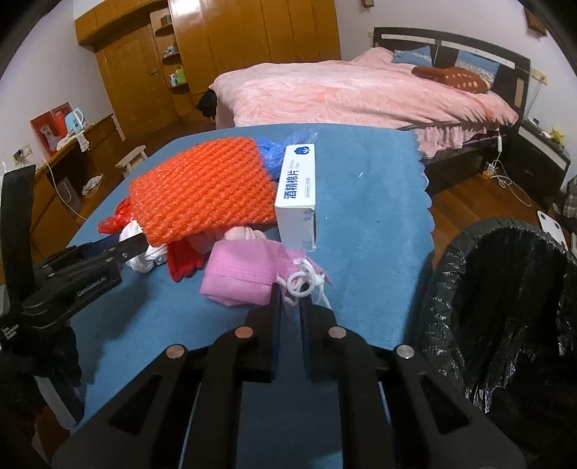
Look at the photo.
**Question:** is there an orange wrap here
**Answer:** yes

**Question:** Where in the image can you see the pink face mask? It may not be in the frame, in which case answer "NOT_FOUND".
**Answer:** 245,271

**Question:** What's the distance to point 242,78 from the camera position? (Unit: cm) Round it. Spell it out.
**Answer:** ninety-seven centimetres

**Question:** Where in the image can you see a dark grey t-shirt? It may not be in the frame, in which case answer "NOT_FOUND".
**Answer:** NOT_FOUND

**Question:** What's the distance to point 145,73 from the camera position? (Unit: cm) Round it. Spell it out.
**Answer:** two hundred five centimetres

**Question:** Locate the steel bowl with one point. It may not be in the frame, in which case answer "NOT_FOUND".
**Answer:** NOT_FOUND

